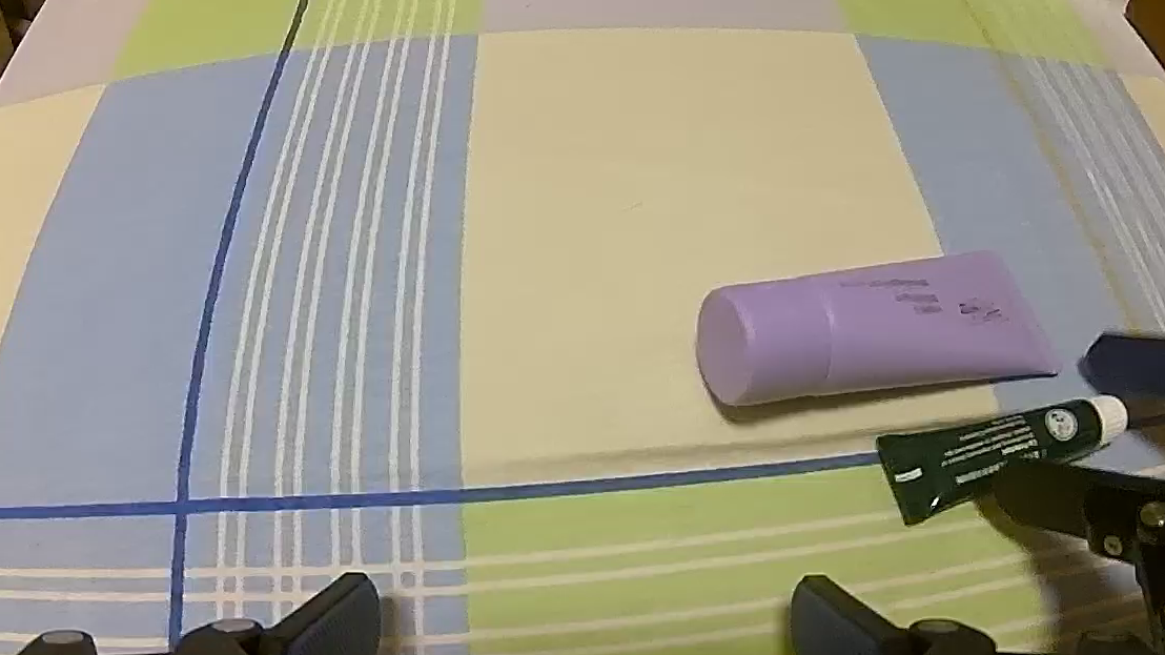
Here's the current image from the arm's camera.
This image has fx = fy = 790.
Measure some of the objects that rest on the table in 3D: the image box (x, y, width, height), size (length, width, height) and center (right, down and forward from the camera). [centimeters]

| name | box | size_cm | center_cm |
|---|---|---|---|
| purple squeeze tube | [696, 251, 365, 156] | [10.7, 3.7, 3.0] | [8.0, -0.2, 19.3] |

